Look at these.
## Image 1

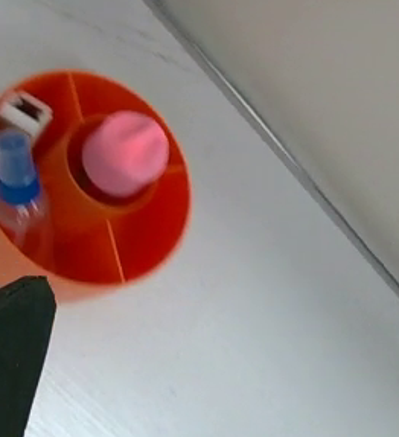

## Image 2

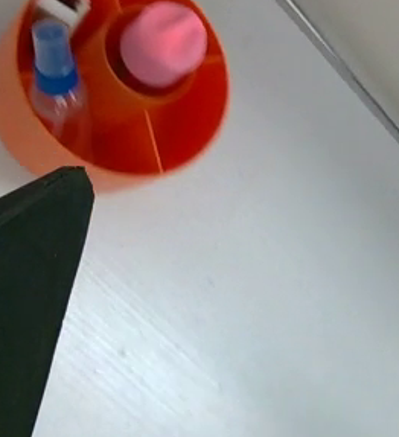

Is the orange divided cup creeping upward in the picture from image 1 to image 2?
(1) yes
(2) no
1
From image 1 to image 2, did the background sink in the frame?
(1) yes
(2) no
2
